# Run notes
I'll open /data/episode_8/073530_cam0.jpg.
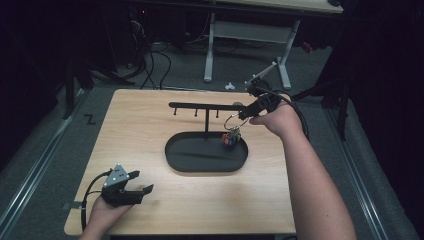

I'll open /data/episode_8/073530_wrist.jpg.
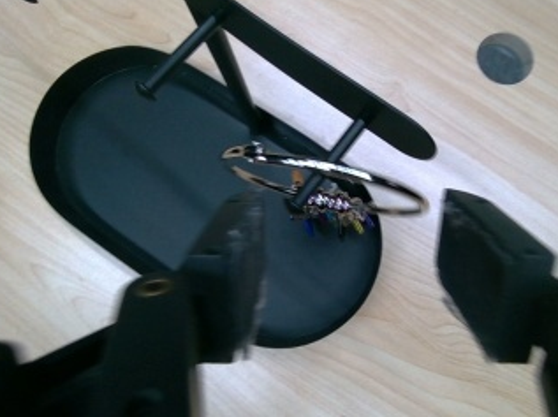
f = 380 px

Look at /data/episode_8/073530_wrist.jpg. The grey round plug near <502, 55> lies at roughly 34 cm from the camera.
